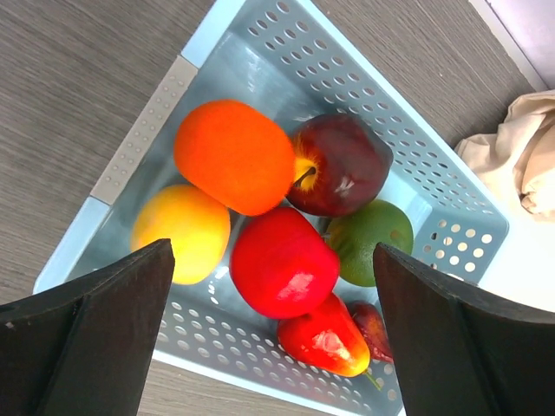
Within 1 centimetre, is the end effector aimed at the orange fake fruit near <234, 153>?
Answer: No
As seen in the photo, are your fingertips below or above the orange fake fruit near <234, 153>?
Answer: Below
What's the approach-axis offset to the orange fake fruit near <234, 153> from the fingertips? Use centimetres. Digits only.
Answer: 6.7
